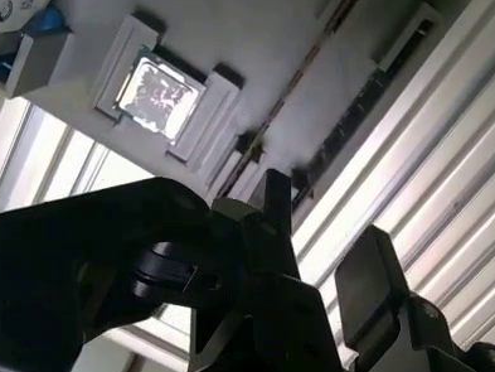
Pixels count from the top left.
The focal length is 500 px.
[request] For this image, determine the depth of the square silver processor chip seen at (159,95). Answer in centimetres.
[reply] 25.6
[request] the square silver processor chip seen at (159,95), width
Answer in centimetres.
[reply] 3.6
